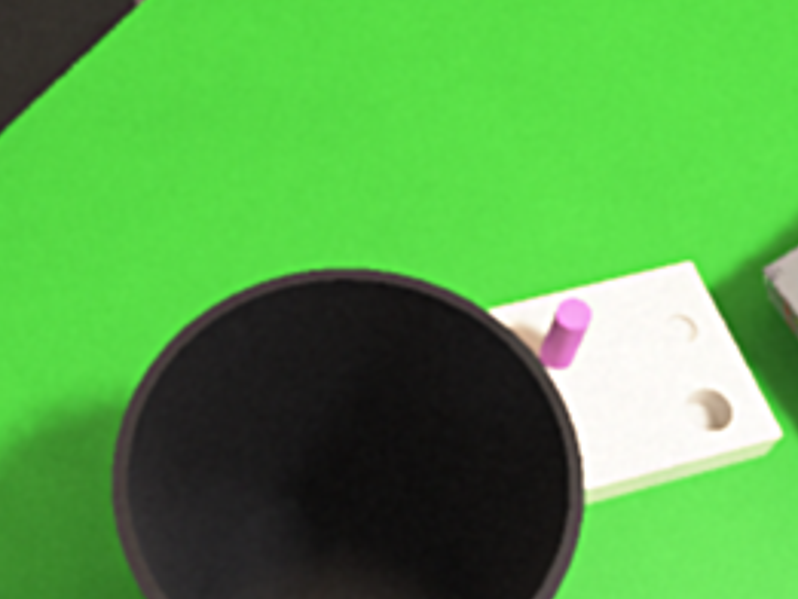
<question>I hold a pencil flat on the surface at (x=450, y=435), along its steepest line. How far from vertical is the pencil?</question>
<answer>1 degree</answer>
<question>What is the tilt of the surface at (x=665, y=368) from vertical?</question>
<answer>90 degrees</answer>
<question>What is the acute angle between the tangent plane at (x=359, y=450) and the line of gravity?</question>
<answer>2 degrees</answer>
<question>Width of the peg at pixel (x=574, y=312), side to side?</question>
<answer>1 centimeter</answer>
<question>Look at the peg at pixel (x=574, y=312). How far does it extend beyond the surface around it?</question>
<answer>3 centimeters</answer>
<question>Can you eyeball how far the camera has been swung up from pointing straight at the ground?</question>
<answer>33 degrees</answer>
